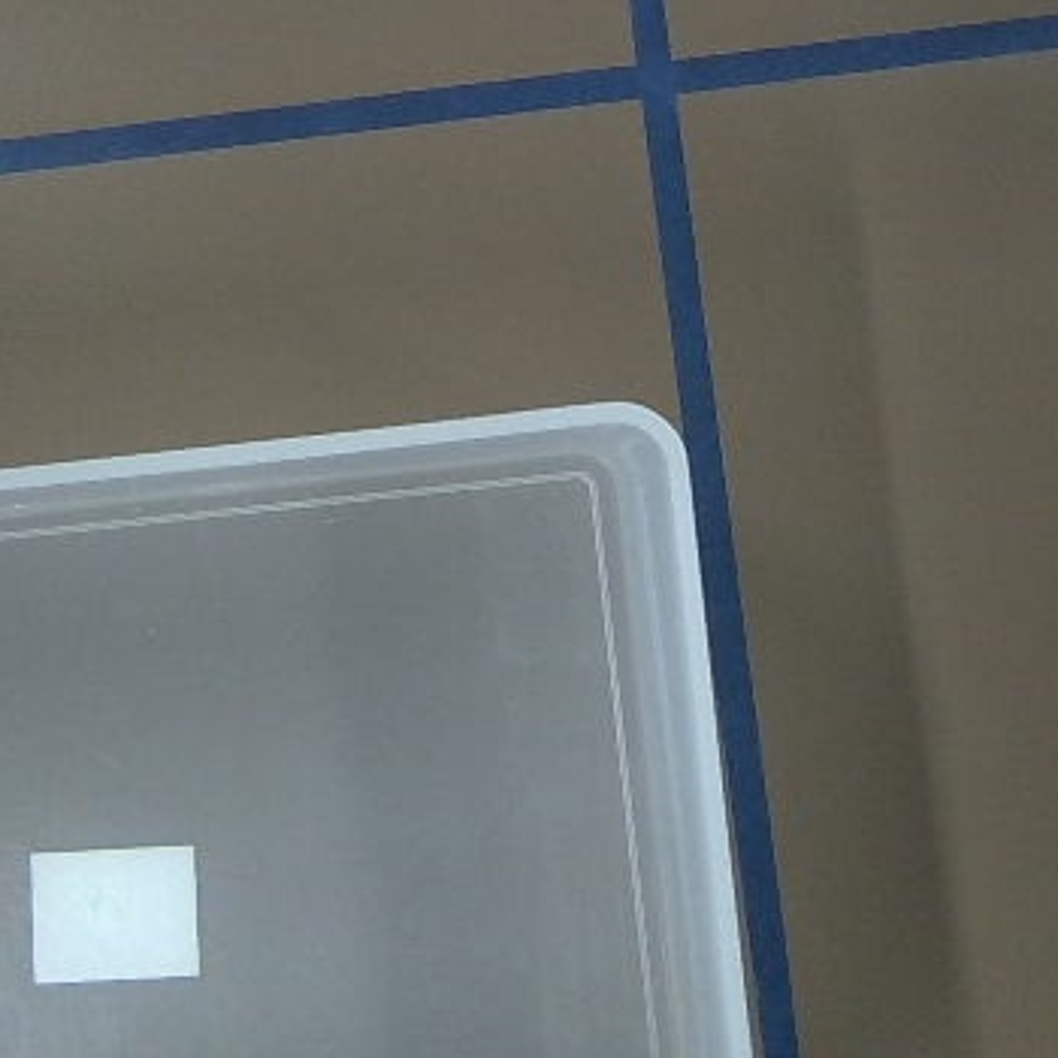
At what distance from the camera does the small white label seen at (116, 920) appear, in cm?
It's 38.2 centimeters away.

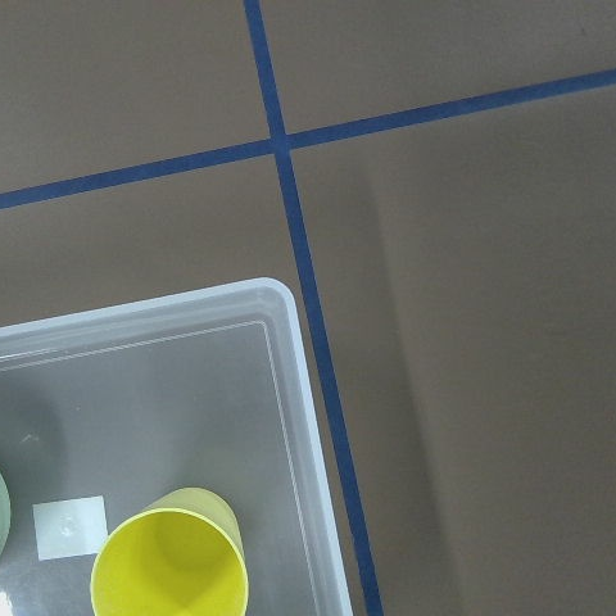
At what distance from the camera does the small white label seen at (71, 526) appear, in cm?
It's 37.2 centimeters away.

